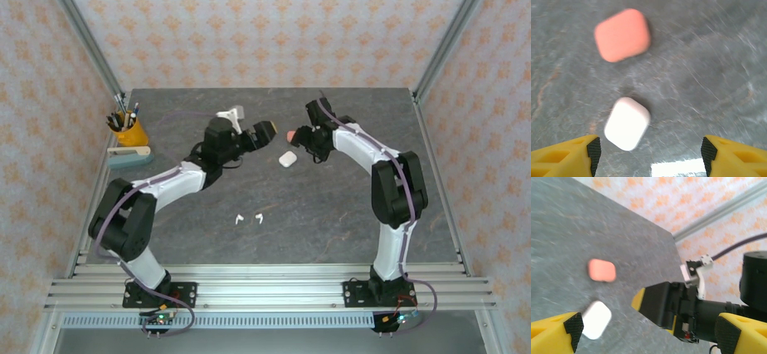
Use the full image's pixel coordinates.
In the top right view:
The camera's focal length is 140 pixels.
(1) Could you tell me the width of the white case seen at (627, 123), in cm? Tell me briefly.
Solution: In reality, the white case seen at (627, 123) is 4.5 cm wide.
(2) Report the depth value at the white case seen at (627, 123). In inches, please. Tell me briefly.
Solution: Along the camera's viewing axis, the white case seen at (627, 123) is 6.3 in out.
